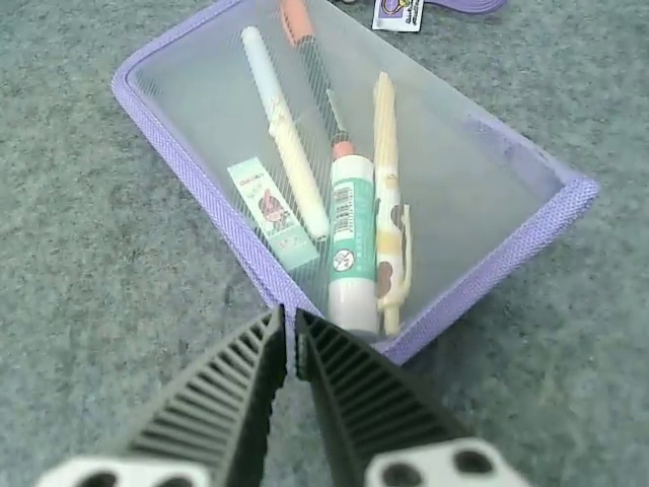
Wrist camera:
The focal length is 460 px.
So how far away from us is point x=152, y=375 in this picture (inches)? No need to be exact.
7 in
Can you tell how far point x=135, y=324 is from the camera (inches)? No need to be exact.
8 in
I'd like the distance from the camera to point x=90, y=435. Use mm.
177 mm
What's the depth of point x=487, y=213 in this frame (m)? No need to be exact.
0.21 m
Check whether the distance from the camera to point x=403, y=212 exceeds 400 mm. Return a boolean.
false
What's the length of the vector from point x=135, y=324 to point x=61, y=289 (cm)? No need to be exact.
4 cm
